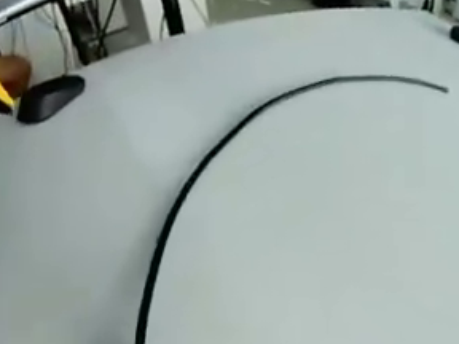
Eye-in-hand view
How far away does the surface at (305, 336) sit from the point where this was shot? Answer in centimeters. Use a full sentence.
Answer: The surface at (305, 336) has a depth from the camera of 18.2 cm.
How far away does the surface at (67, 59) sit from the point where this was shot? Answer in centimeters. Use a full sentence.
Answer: The surface at (67, 59) has a depth from the camera of 155.6 cm.
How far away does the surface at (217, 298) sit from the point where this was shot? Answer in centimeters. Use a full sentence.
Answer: The surface at (217, 298) has a depth from the camera of 20.0 cm.
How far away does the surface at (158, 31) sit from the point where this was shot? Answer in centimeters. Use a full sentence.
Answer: The surface at (158, 31) has a depth from the camera of 179.6 cm.
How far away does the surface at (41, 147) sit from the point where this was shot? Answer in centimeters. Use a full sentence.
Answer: The surface at (41, 147) has a depth from the camera of 32.9 cm.
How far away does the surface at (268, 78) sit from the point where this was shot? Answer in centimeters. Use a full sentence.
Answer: The surface at (268, 78) has a depth from the camera of 40.7 cm.
